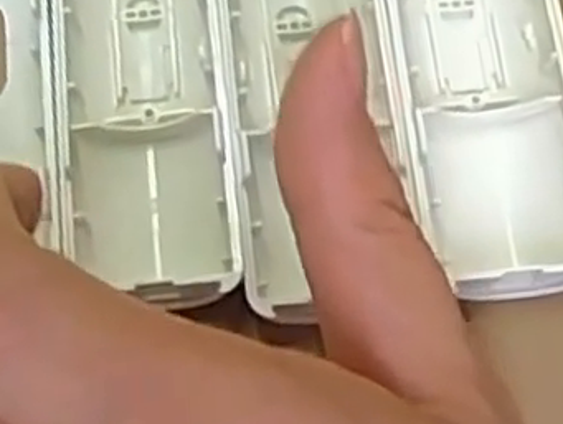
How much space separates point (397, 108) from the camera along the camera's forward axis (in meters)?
0.205

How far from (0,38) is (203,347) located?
0.390 feet

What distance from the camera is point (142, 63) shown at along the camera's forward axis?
223mm

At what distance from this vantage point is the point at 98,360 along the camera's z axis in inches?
4.73

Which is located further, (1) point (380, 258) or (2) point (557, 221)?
(2) point (557, 221)

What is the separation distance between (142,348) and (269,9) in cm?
11.7

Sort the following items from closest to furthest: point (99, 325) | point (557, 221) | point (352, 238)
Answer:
point (99, 325), point (352, 238), point (557, 221)

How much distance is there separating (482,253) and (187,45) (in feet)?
0.233

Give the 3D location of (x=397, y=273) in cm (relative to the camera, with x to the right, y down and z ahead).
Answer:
(1.6, 0.8, 15.2)

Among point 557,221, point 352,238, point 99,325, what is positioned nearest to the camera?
point 99,325

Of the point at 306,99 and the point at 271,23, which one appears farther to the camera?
the point at 271,23

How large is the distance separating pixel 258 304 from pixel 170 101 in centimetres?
4.8

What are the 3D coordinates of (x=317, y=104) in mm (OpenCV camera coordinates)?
(5, -15, 150)

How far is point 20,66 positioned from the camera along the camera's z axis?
21.9 cm

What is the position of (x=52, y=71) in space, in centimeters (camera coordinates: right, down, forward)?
(-4.4, -2.7, 20.3)

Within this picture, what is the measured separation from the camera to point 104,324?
0.121 meters

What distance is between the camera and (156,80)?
22.0 cm

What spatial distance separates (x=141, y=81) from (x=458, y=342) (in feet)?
0.325

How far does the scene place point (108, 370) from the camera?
0.121 m

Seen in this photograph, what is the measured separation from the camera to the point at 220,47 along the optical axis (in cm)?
20.6

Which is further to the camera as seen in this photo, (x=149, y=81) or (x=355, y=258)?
(x=149, y=81)

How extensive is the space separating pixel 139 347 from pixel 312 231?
0.120 feet

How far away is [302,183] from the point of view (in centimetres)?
15.0
